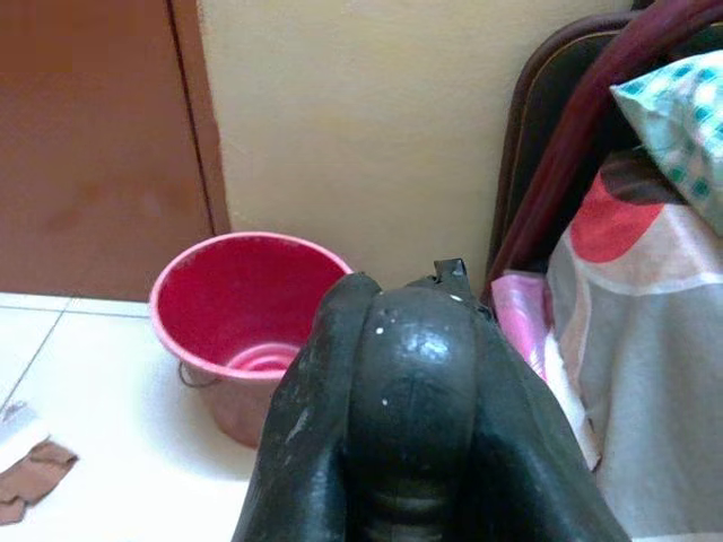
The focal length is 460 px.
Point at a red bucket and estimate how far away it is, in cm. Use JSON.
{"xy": [243, 328], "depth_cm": 83.2}
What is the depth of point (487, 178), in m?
0.70
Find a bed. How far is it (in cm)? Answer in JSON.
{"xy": [644, 338], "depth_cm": 41.1}
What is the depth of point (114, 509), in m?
0.69
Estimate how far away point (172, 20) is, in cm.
57.8
